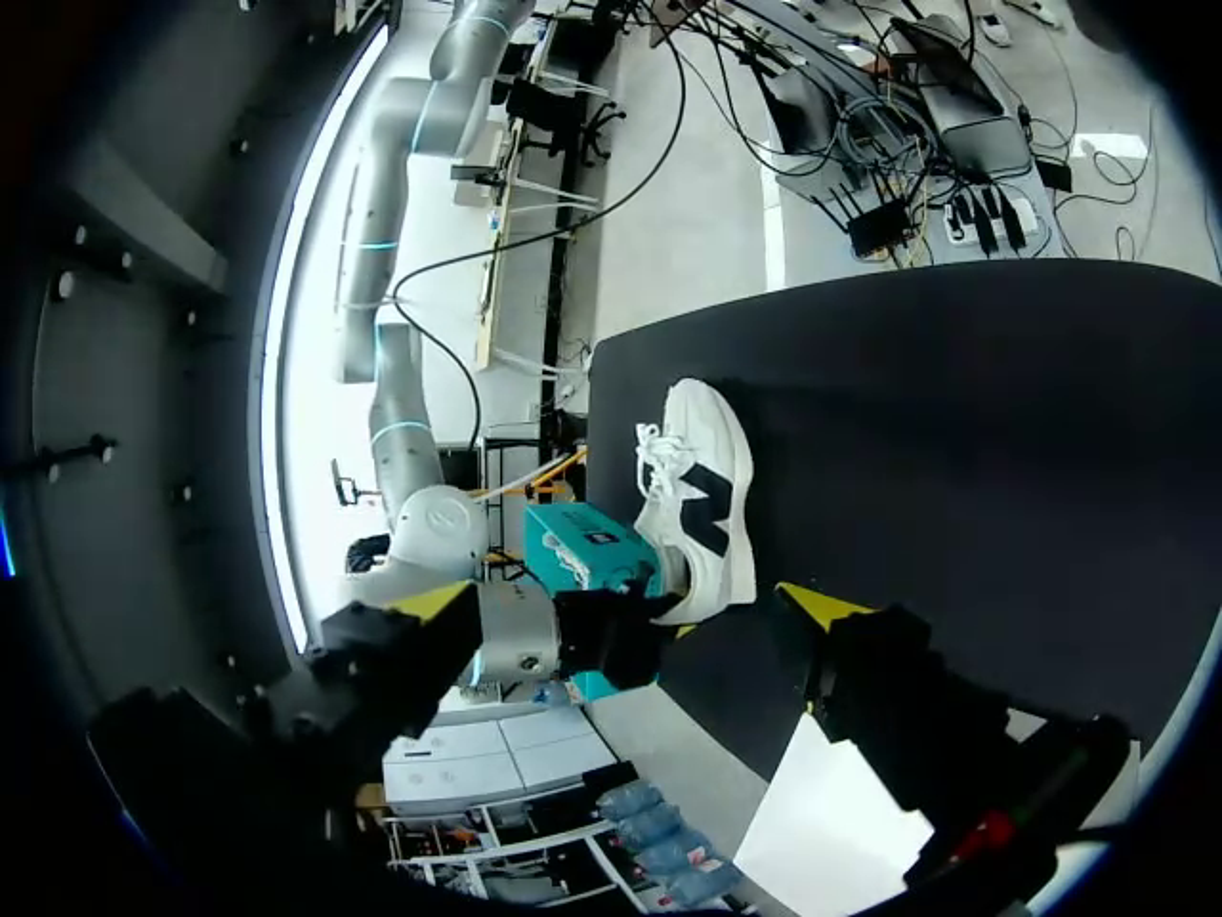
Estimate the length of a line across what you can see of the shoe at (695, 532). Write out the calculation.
Actual size ≈ 28.8 cm
Edge pixels: (693, 381), (697, 621)
Size in the image = √((697 − 693)² + (621 − 381)²) = 240 px
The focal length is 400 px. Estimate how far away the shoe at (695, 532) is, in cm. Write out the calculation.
Distance from the camera = focal length × actual size ÷ size in the image = 400 × 28.8 ÷ 240 = 48.0 cm
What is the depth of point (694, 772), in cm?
170.2
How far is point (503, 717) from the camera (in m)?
2.833
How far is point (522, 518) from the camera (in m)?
3.432
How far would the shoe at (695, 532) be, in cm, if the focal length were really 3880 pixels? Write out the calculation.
Distance from the camera = focal length × actual size ÷ size in the image = 3880 × 28.8 ÷ 240 = 465.6 cm
